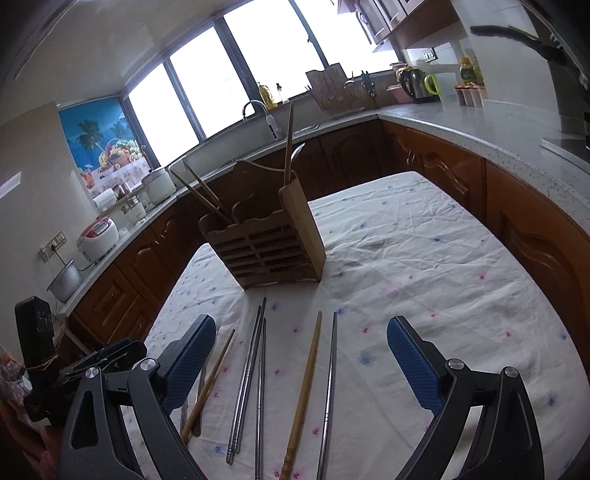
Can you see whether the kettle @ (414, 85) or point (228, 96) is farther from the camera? point (228, 96)
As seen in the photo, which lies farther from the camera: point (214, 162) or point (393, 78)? point (214, 162)
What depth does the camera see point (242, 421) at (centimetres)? 16.7
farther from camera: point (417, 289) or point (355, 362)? point (417, 289)
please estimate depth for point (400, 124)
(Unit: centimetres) 63.0
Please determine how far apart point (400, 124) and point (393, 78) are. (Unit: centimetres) 94.6
